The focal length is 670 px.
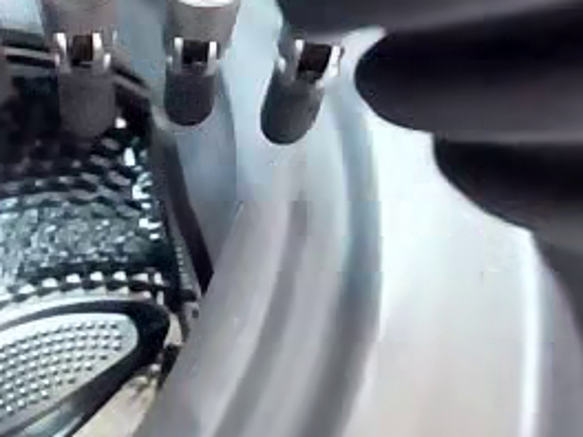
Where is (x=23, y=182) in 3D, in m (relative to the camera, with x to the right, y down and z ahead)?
(-0.227, -0.031, 0.542)

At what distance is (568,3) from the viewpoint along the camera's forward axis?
55 millimetres

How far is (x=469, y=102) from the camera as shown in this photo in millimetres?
66

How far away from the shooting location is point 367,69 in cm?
7.8

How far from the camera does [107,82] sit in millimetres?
179

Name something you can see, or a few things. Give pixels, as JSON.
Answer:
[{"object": "metal drum", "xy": [5, 276]}]

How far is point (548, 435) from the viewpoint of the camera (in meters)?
0.148

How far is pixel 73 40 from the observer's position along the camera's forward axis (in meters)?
0.155

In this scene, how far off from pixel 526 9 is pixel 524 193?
0.021 m

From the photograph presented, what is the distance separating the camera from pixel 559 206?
0.068 m

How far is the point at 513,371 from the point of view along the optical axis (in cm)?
15.5

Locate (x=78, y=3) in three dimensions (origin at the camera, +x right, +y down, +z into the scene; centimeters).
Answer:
(-4.8, -4.9, 14.4)

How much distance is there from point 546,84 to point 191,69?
4.72 inches
